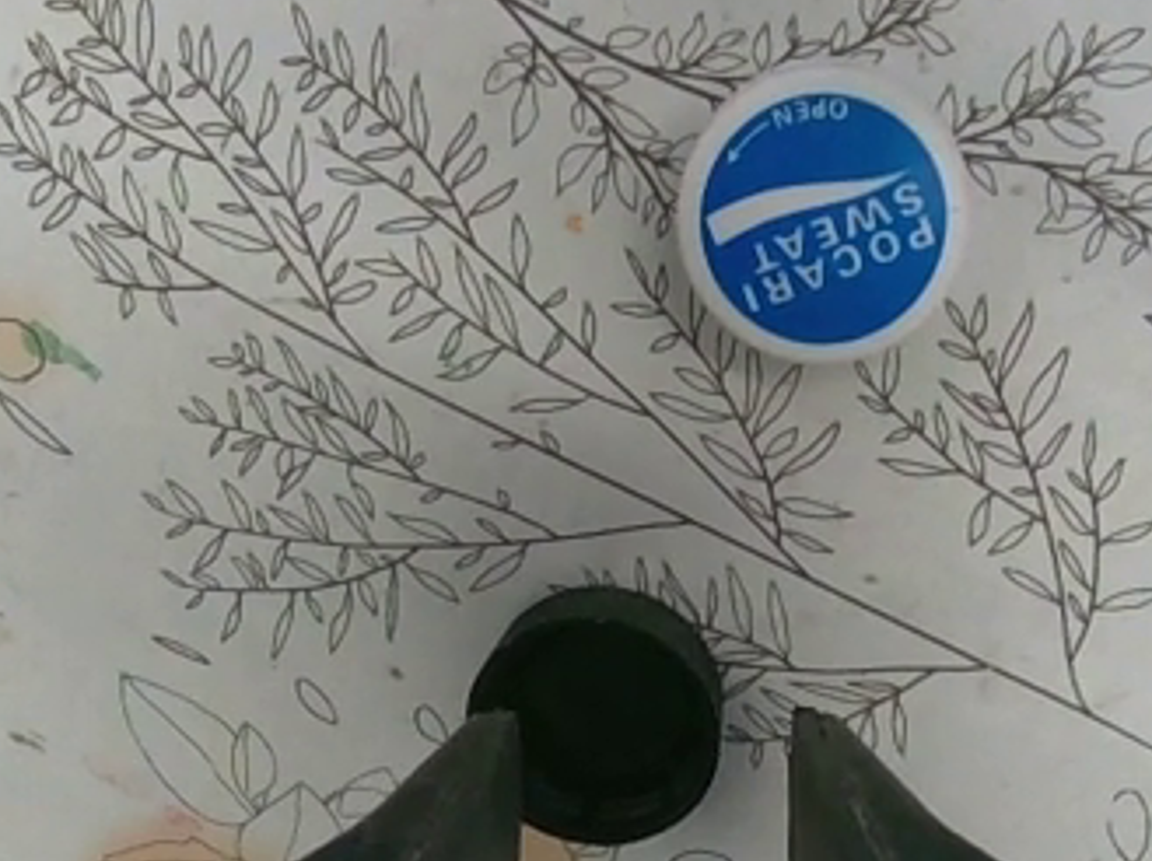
1. If only the right half of the picture were blacked out, would the blue cap near (821, 211) be mostly blacked out too?
a) yes b) no
a)
2. If a printer prints this photo starting from its top edge, which of the black cap near (597, 705) or the blue cap near (821, 211) gets printed first?
a) the black cap b) the blue cap
b)
3. Turned a quarter turn clockwise, would the blue cap near (821, 211) sit above the black cap near (597, 705) in the picture?
a) yes b) no
b)
